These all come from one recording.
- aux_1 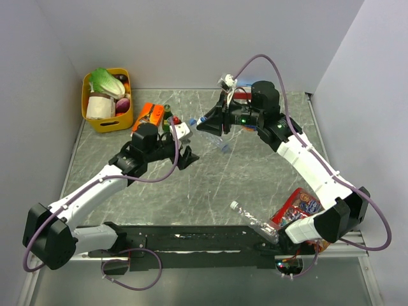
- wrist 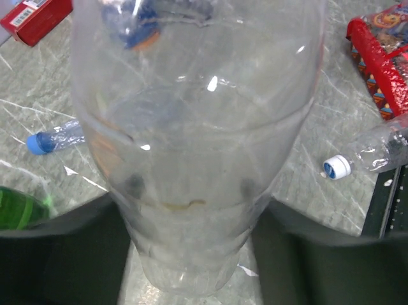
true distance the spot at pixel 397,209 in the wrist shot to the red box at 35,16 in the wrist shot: 680 mm
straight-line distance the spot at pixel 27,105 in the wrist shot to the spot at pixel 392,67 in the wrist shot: 606 mm
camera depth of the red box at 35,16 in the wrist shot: 454 mm
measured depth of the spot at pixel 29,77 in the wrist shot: 450 mm
